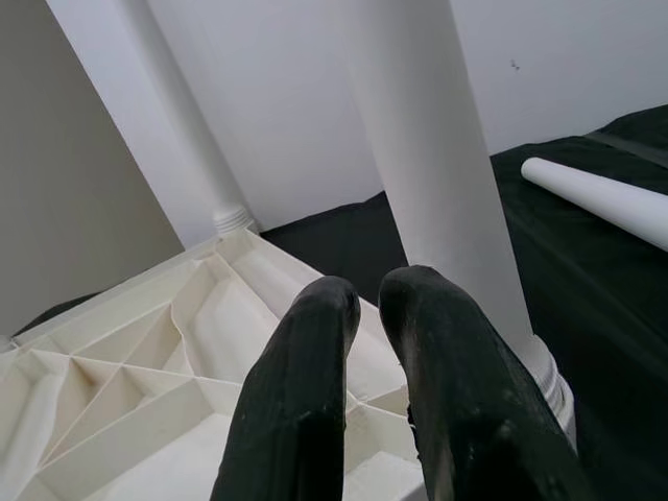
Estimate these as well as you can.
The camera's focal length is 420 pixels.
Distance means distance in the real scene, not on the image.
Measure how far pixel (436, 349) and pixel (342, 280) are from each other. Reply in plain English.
Best guess: 3.3 cm.
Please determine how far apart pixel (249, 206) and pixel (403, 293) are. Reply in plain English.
Roughly 60.0 cm.
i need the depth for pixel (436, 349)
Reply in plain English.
Somewhere near 6.6 cm.
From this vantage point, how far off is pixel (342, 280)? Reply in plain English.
Approximately 9.5 cm.
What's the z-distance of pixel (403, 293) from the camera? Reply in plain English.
Its depth is about 8.6 cm.
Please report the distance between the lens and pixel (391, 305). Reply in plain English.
Roughly 8.8 cm from the viewpoint.
